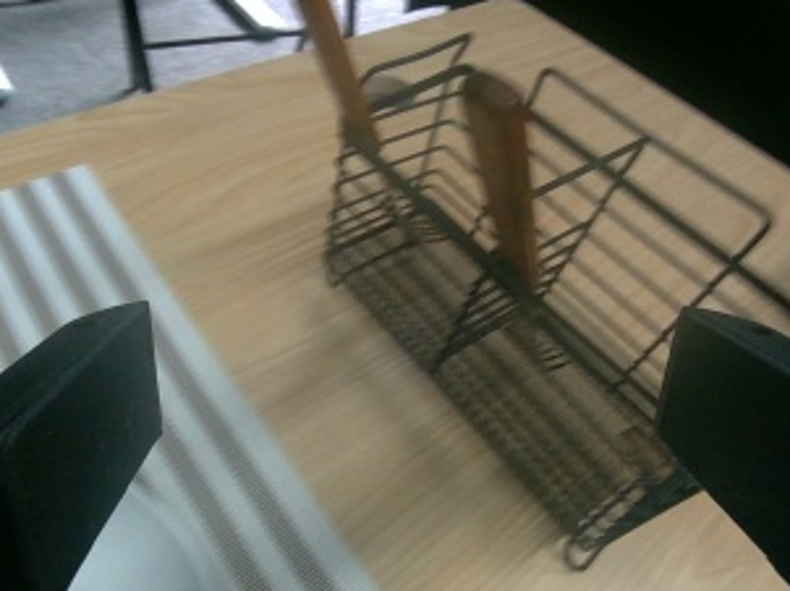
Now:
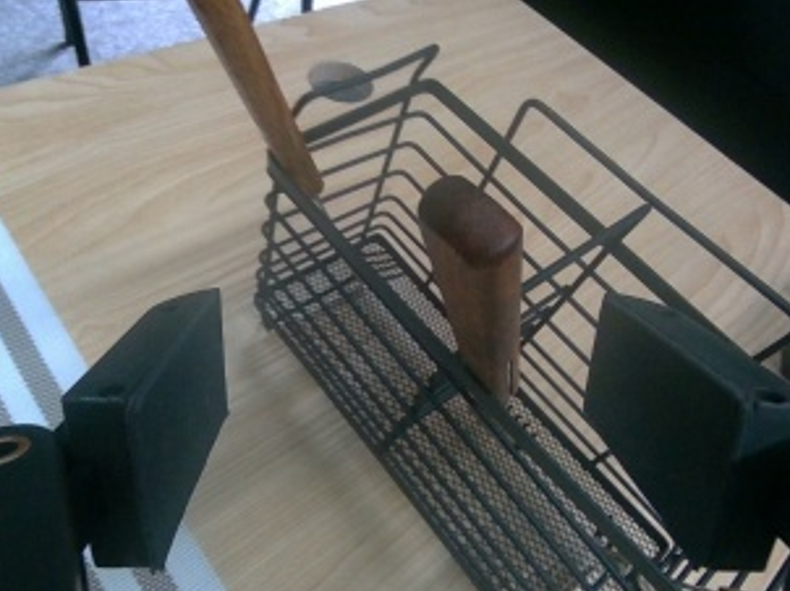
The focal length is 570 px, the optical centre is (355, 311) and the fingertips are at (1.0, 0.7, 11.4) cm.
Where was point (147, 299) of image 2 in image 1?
[234, 264]
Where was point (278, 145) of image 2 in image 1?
[349, 109]
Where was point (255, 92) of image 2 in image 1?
[332, 61]
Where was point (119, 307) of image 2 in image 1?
[209, 270]
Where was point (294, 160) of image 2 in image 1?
[361, 122]
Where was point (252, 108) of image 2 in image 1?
[332, 74]
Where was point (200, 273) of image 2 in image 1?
[276, 243]
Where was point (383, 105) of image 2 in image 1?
[428, 85]
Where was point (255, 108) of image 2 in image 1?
[334, 74]
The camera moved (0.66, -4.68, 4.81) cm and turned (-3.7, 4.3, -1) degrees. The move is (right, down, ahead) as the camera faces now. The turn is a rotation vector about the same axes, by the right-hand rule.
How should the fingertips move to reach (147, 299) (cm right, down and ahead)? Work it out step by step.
Same point in image 1: (234, 264)
Lens distortion: small
Without the rotation = (234, 264) rotated by (3.7, -4.3, 1) degrees = (189, 223)
Parallax in y = 223 - 299 = -76 px
Pixels from centre = 223 - 311 = -88 px
Depth = (focal length * move down - pixels from centre * move ahead) / parallax = (570 * (-4.68) - (-88) * 4.81) / (-76) = (-2667.6 - (-423.28)) / (-76) = -2244.32 / (-76) = 29.5 cm
Right of the camera = (x - centre x) * depth / focal length = (147 - 355) * 29.5 / 570 = -10.8 cm
Down from the camera = (y - centre y) * depth / focal length = (299 - 311) * 29.5 / 570 = -0.6 cm
From the fingertips = (right, down, depth) - fingertips = (-10.8, -0.6, 29.5) - (1.0, 0.7, 11.4) = (-11.8, -1.3, 18.1) cm
Between the fingers? no
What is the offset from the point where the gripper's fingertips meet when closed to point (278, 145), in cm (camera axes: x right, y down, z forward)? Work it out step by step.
Same point in image 1: (349, 109)
Lens distortion: small
Without the rotation = (349, 109) rotated by (3.7, -4.3, 1) degrees = (309, 65)
Parallax in y = 65 - 145 = -80 px
Pixels from centre = 65 - 311 = -246 px
Depth = (focal length * move down - pixels from centre * move ahead) / parallax = (570 * (-4.68) - (-246) * 4.81) / (-80) = (-2667.6 - (-1183.26)) / (-80) = -1484.34 / (-80) = 18.6 cm
Right of the camera = (x - centre x) * depth / focal length = (278 - 355) * 18.6 / 570 = -2.5 cm
Down from the camera = (y - centre y) * depth / focal length = (145 - 311) * 18.6 / 570 = -5.4 cm
From the fingertips = (right, down, depth) - fingertips = (-2.5, -5.4, 18.6) - (1.0, 0.7, 11.4) = (-3.5, -6.1, 7.2) cm
Between the fingers? no
